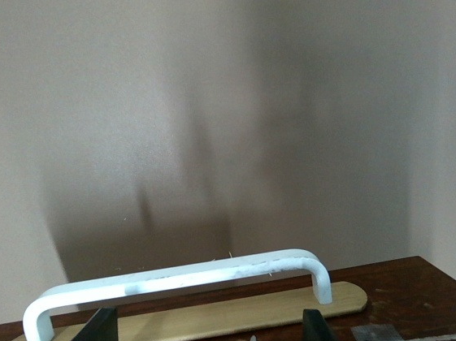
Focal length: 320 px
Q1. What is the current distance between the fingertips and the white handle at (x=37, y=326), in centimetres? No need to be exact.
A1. Distance is 9cm.

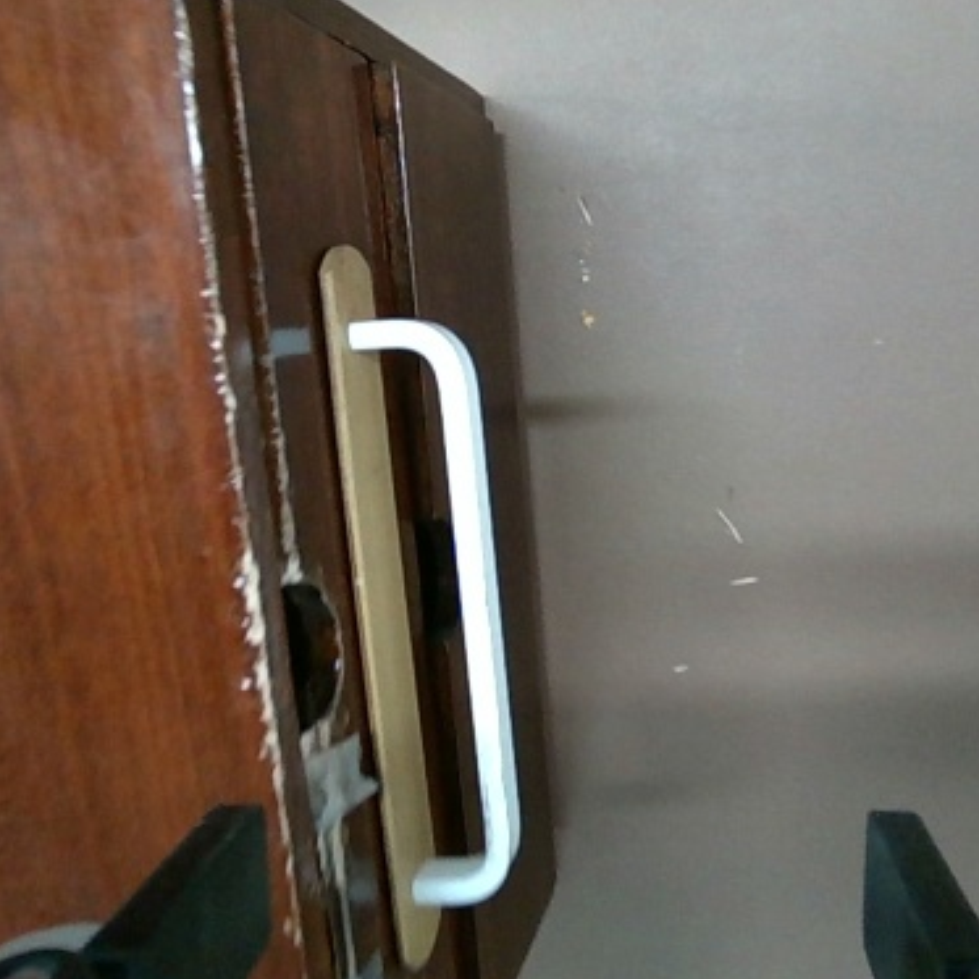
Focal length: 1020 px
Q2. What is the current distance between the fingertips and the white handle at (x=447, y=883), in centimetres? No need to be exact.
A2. Distance is 14cm.

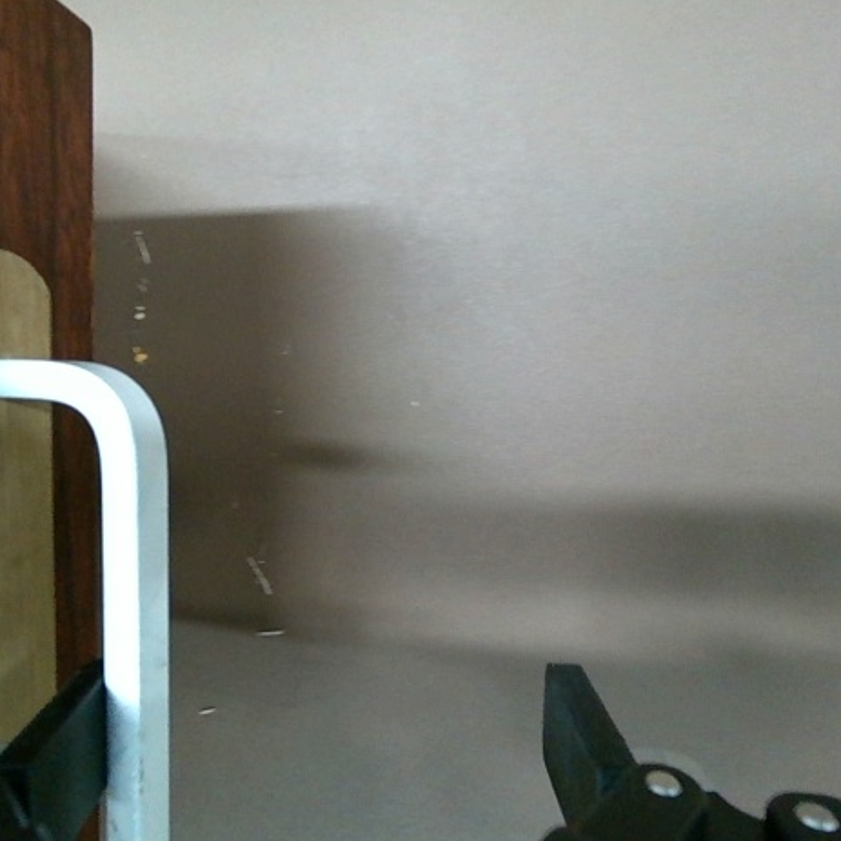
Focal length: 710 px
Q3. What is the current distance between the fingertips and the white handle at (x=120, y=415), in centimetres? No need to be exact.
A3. Distance is 8cm.

